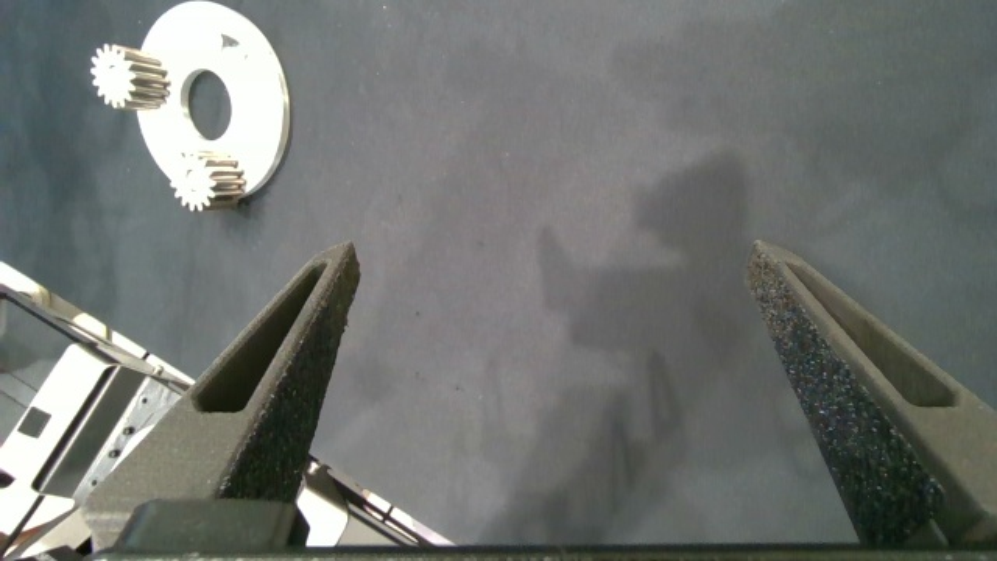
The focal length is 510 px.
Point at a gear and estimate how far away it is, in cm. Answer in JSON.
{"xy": [130, 75], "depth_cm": 35.1}
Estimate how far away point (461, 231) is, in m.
0.329
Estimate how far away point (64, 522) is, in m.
0.483
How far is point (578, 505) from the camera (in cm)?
34.0
